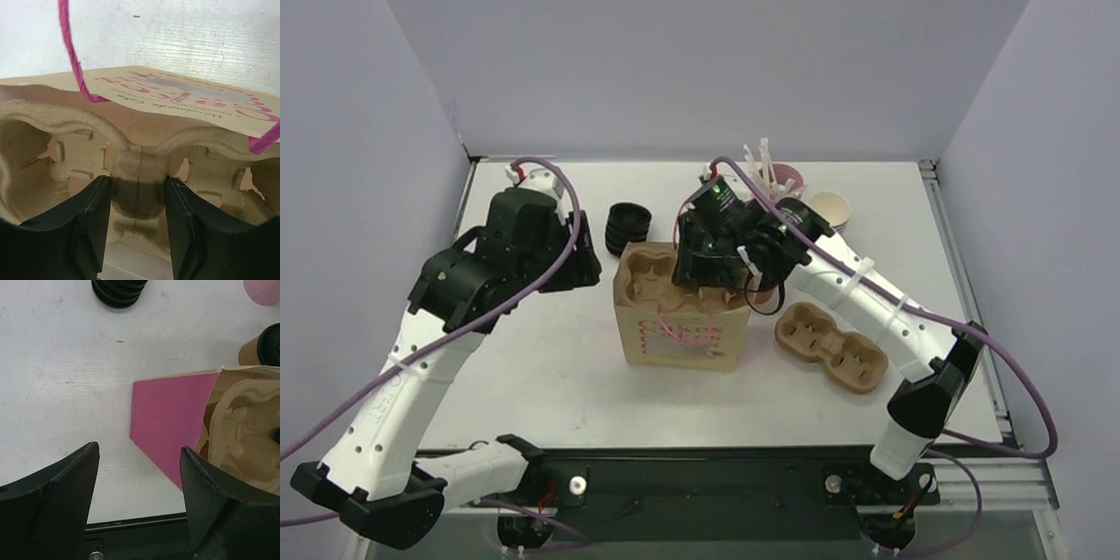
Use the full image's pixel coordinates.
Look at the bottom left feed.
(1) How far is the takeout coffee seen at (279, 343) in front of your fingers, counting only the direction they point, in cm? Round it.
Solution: around 27 cm
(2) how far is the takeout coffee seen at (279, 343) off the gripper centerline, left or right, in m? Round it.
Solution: right by 0.23 m
